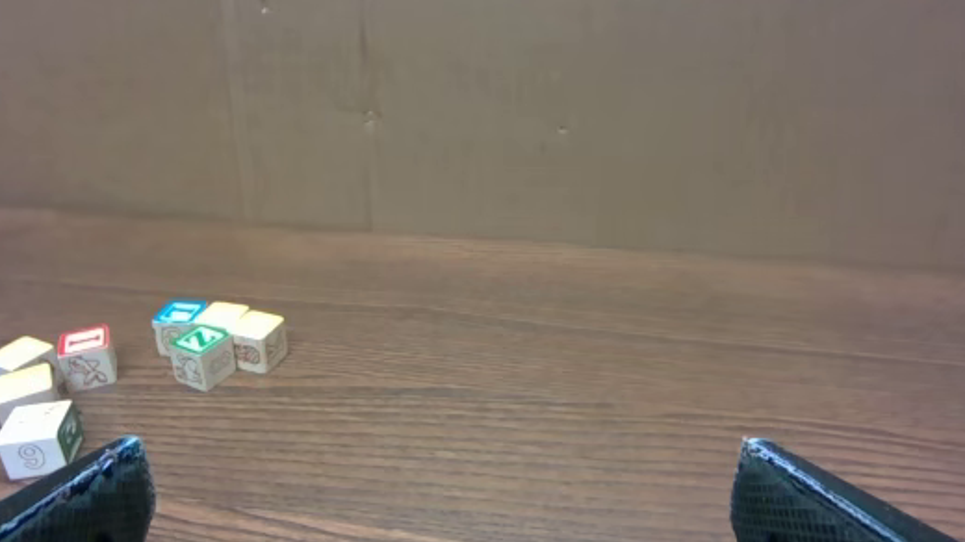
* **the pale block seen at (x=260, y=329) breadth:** 3.5cm
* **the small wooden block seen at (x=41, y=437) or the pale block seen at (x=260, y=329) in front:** the small wooden block
